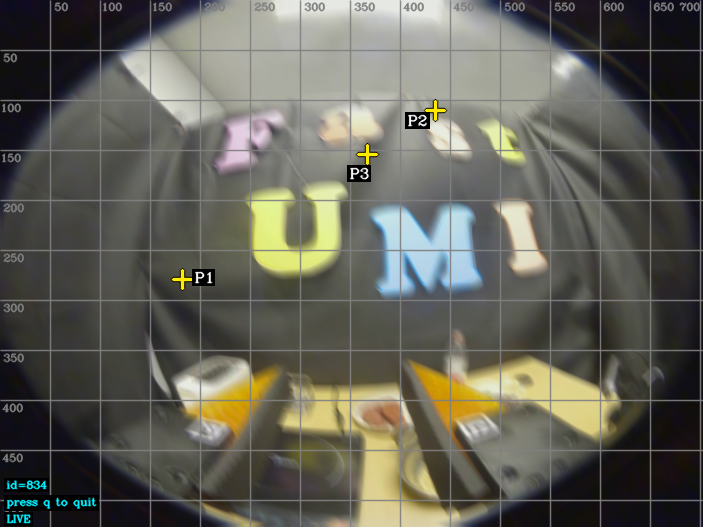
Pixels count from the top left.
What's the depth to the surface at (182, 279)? 72.2 cm.
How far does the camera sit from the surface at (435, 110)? 86.2 cm.
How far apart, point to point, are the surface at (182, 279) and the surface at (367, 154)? 90.5 cm.
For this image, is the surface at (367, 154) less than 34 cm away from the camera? Nope.
